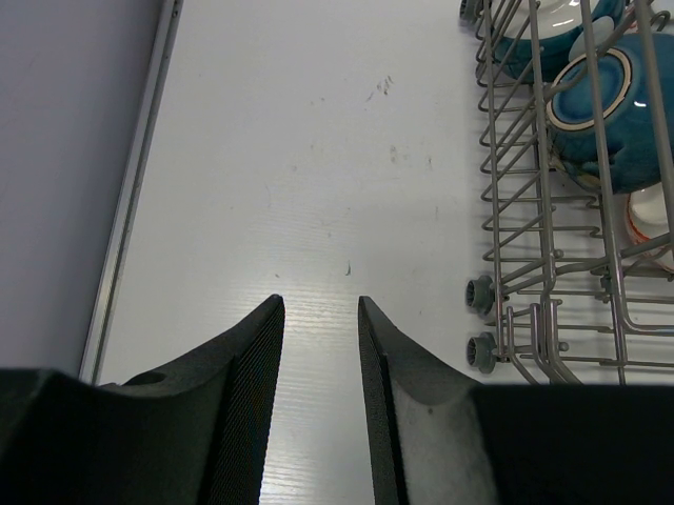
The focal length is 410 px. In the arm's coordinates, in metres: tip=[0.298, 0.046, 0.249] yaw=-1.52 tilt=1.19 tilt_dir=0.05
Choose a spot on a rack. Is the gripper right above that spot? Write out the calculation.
Rack: at (574, 302)
Going straight down, the gripper lands at: (326, 354)
Offset right in the image ≈ 0.233 m
Offset up in the image ≈ 0.050 m
Image right, in the arm's axes = (cos(yaw), sin(yaw)) = (cos(-1.52), sin(-1.52)) = (0.051, -0.999)
Image up, in the arm's axes = (-sin(yaw), cos(yaw)) = (0.999, 0.051)
Move = offset right * image right + offset up * image up = 0.233 * (0.051, -0.999) + 0.050 * (0.999, 0.051) = (0.062, -0.230) m
New position = tip + move = (0.298, 0.046) + (0.062, -0.230) = (0.360, -0.184) m
Length of the move = sqrt(0.062^2 + (-0.230)^2) = 0.238 m
Lined up (within 0.02 m)? 0.238 >= 0.02, so no
